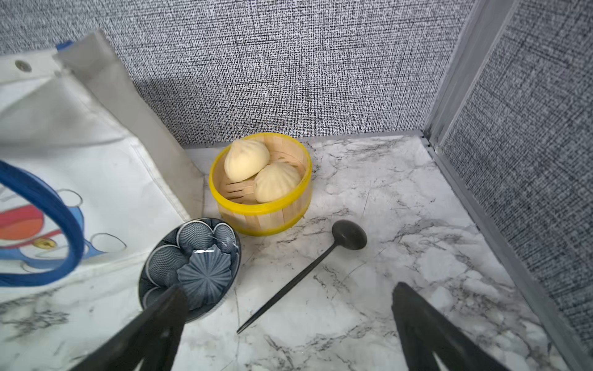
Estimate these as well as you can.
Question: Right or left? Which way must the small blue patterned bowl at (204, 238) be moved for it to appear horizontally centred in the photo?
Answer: right

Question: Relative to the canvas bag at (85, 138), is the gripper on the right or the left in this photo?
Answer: right

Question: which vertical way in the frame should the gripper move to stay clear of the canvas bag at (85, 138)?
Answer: down

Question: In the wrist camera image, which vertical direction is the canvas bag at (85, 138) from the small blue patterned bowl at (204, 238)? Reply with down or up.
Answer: up

